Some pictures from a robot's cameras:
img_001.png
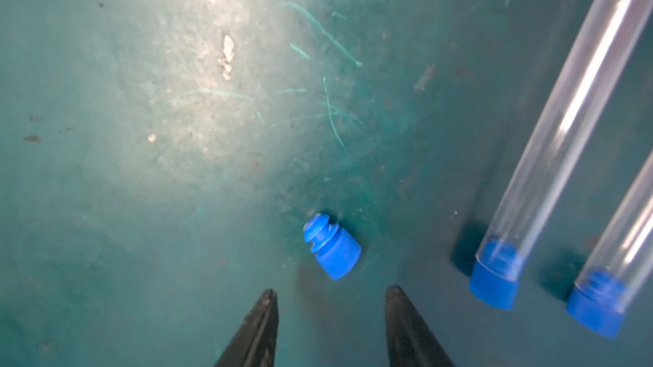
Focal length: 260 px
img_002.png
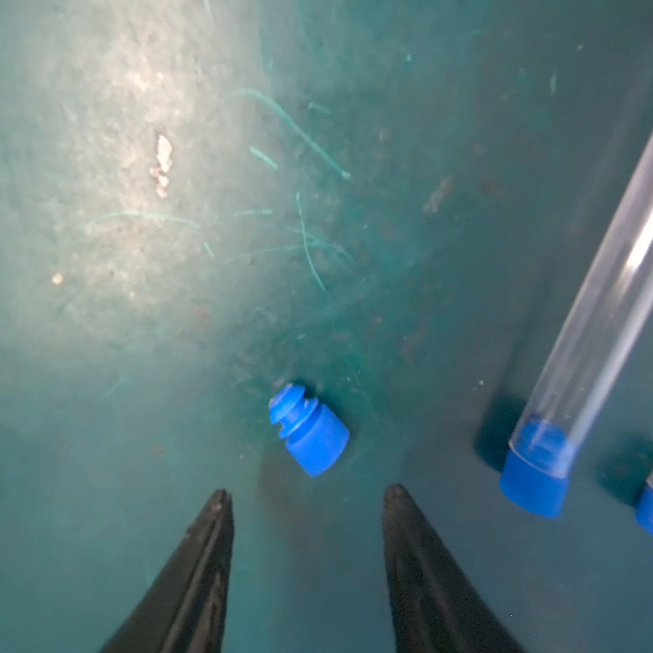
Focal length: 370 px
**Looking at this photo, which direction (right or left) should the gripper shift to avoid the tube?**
left

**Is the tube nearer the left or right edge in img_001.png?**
right

